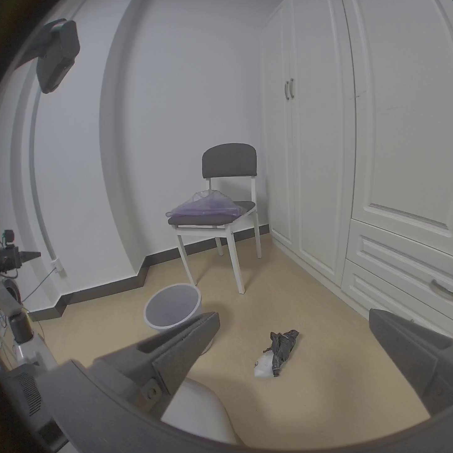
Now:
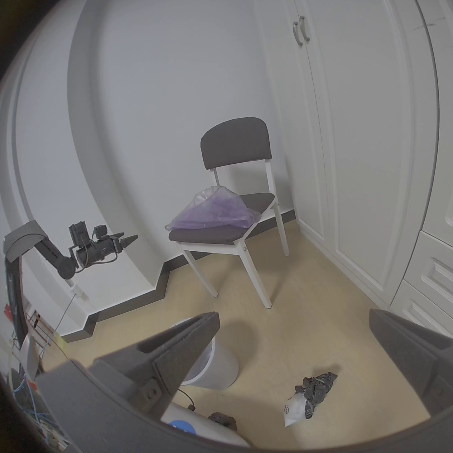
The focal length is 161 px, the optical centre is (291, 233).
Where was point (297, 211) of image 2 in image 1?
[271, 224]
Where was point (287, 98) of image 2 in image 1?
[273, 134]
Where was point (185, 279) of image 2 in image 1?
[165, 274]
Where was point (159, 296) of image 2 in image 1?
[139, 284]
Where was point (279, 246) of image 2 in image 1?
[253, 251]
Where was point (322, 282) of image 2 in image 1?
[288, 276]
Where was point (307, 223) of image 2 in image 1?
[278, 231]
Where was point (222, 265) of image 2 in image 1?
[201, 263]
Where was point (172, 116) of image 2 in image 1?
[181, 130]
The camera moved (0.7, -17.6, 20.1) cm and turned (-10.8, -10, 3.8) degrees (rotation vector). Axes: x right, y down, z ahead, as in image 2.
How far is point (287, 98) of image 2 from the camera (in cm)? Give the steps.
Match in image 1: (273, 134)
Lens distortion: too large to triangulate
Estimated depth ≈ 59.5 cm
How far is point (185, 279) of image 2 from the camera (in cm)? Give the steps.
Match in image 1: (165, 274)
Lens distortion: too large to triangulate
Estimated depth ≈ 97.3 cm
